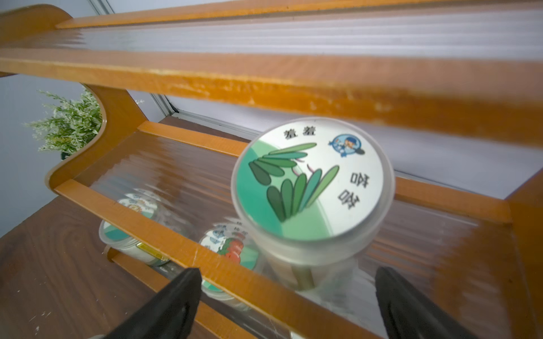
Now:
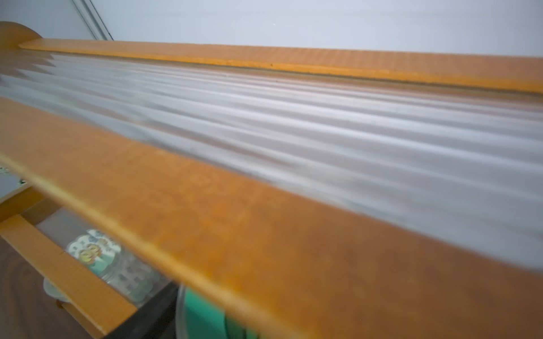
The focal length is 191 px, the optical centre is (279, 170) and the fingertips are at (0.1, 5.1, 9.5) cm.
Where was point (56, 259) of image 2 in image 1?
[111, 208]
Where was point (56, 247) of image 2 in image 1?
[109, 199]
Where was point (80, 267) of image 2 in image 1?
[133, 212]
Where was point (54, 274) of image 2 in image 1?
[112, 217]
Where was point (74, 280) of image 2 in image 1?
[130, 219]
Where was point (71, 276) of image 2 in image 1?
[128, 217]
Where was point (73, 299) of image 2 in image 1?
[133, 232]
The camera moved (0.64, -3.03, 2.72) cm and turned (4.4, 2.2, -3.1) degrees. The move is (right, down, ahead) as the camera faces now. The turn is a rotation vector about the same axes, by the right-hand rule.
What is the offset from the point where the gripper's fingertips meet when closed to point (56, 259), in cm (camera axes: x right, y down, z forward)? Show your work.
Same point in image 1: (111, 208)
Lens distortion: small, but non-square pixels can throw off triangulation
Depth ≈ 17.3 cm
Right of the camera ≈ -20.4 cm
Down from the camera ≈ 7.5 cm
Offset = (right, down, depth) − fingertips = (-20.4, 7.5, 17.3) − (0.1, 5.1, 9.5) = (-20.5, 2.4, 7.8) cm
Between the fingers? no
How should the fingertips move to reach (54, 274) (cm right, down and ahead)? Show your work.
Same point in image 1: (112, 217)
Lens distortion: small, but non-square pixels can throw off triangulation
Depth ≈ 16.6 cm
Right of the camera ≈ -19.7 cm
Down from the camera ≈ 8.4 cm
Offset = (right, down, depth) − fingertips = (-19.7, 8.4, 16.6) − (0.1, 5.1, 9.5) = (-19.8, 3.3, 7.1) cm
Between the fingers? no
